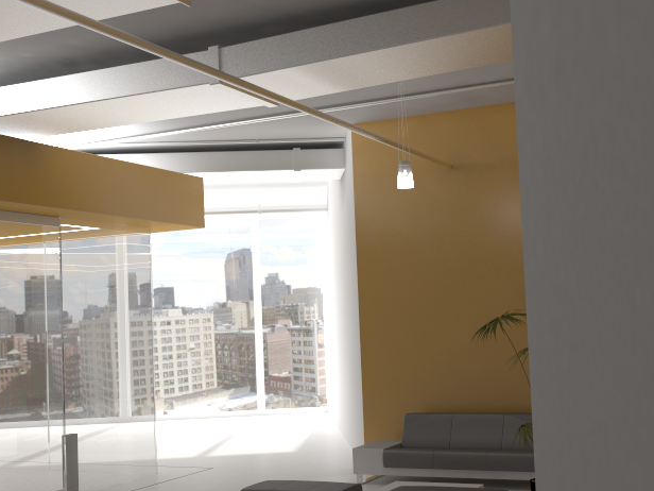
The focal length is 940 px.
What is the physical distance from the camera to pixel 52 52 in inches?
347

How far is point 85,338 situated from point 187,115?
3517 millimetres

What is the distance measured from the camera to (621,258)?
3.04 meters

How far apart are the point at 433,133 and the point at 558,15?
27.4 feet

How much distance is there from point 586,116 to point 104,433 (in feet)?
31.2

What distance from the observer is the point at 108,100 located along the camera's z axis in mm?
8730

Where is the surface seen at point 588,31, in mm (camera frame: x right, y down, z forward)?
(917, -749, 3291)

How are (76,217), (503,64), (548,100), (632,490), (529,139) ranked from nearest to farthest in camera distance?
1. (632,490)
2. (548,100)
3. (529,139)
4. (503,64)
5. (76,217)

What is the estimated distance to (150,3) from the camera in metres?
6.44

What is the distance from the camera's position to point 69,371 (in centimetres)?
1119

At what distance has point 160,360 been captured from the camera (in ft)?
65.6

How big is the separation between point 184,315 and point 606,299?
1743 centimetres

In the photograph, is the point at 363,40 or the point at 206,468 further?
the point at 206,468

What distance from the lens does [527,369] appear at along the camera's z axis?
1121 cm

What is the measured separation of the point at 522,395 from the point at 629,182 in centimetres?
861

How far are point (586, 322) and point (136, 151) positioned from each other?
1112cm

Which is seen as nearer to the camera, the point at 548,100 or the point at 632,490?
the point at 632,490

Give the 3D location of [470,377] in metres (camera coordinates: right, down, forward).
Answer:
(1.77, 1.63, 11.52)

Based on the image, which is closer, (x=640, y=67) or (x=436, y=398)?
(x=640, y=67)

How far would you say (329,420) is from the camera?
18433 mm

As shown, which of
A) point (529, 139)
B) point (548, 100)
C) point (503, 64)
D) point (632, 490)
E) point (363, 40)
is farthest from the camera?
point (503, 64)

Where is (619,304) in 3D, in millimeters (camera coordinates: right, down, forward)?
(964, 194, 3076)

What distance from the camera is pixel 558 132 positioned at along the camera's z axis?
12.0 feet
